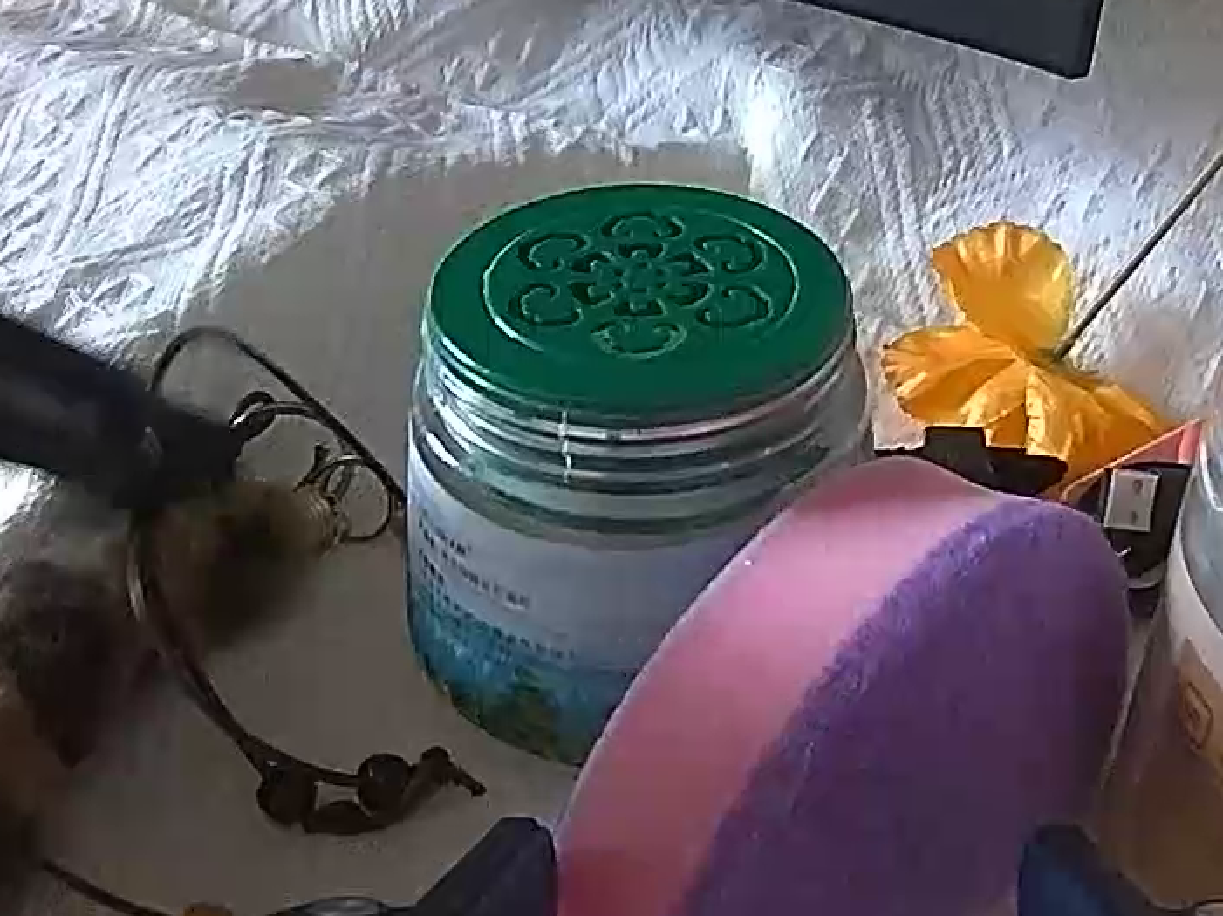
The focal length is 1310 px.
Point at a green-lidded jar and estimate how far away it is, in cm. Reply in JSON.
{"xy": [637, 449], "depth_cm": 18.0}
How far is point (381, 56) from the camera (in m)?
0.389
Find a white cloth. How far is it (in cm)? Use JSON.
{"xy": [245, 117], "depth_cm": 31.2}
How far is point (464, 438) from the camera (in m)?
0.187
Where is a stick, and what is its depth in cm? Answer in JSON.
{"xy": [1213, 171], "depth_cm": 32.2}
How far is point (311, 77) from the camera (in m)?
0.342
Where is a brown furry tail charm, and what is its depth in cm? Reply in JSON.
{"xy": [18, 710], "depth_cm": 18.7}
